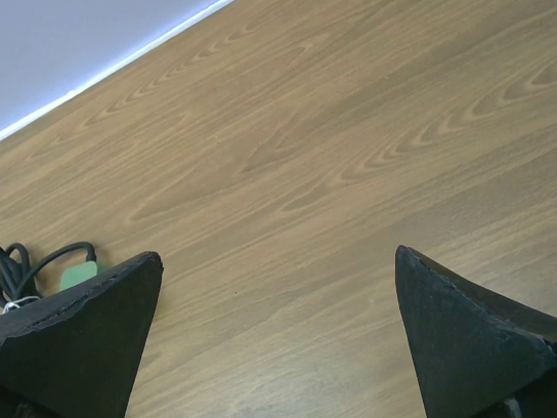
camera proximity the point at (291, 404) vs the point at (169, 198): The point at (291, 404).
the point at (189, 126) z-depth: 443 mm.
point-to-point distance the point at (169, 198)–the point at (291, 404): 229 mm.
camera depth of the point at (13, 247): 459 mm.
the point at (411, 21) camera depth: 383 mm.
depth reading for the point at (221, 343): 328 mm.
lens-to-point at (514, 7) distance: 344 mm.
